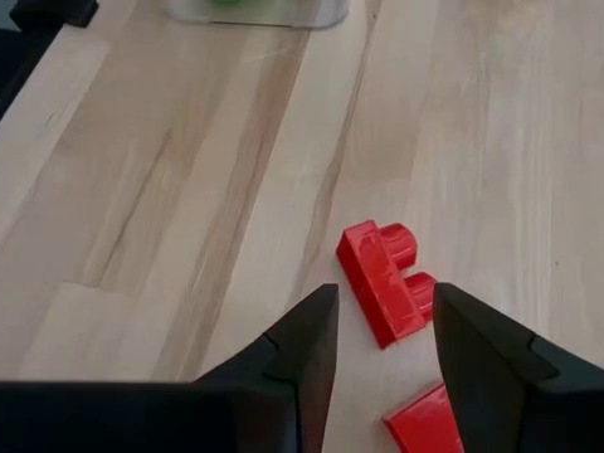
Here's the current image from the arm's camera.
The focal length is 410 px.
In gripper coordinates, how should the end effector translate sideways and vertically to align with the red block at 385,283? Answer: Right by 0.008 metres; down by 0.044 metres.
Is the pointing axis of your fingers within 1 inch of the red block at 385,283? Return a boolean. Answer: False
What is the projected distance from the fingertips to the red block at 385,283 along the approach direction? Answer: Approximately 0.089 metres.
